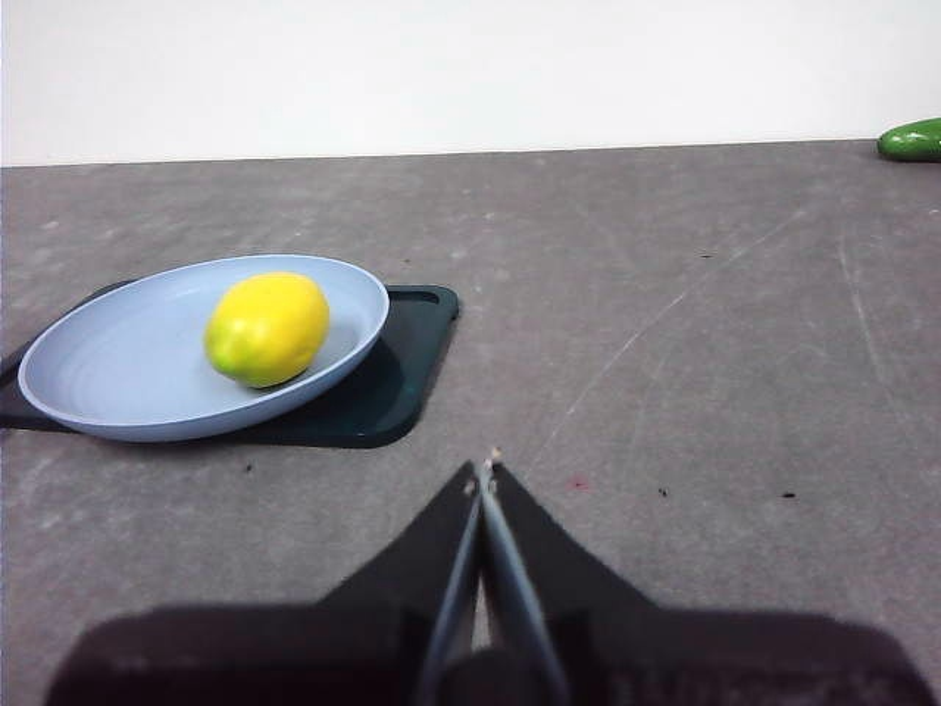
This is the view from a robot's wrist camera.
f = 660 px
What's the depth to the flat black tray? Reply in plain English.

38.3 cm from the camera.

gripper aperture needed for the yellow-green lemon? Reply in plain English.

5.6 cm

